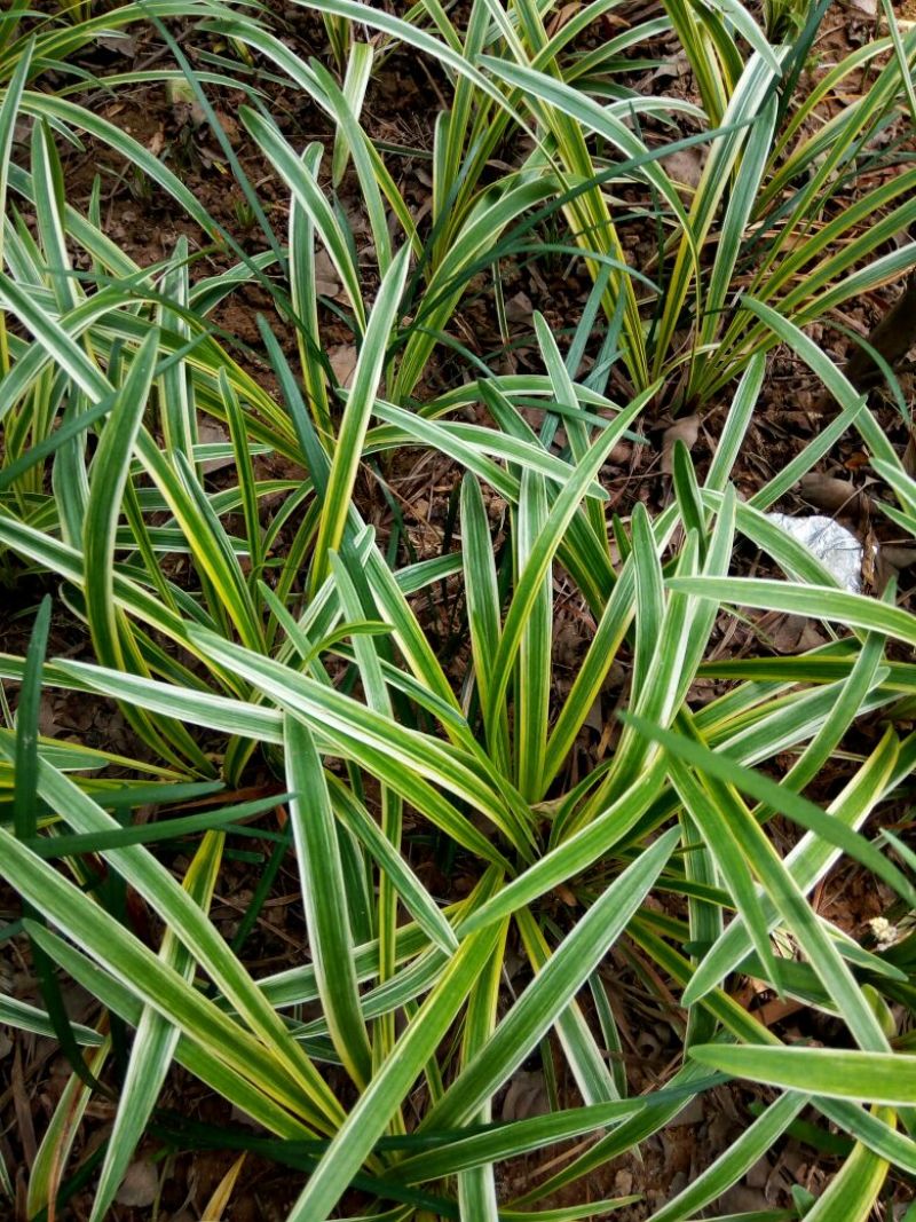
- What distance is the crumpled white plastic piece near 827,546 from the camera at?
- The camera is 65.8 cm from the crumpled white plastic piece near 827,546.
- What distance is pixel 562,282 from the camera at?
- The camera is 72.0 cm from pixel 562,282.
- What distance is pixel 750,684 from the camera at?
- The camera is 53.6 cm from pixel 750,684.
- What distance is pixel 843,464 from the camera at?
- The camera is 67.7 cm from pixel 843,464.
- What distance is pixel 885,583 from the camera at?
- The camera is 66.2 cm from pixel 885,583.
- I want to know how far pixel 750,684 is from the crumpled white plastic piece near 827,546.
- 16.1 cm or so.
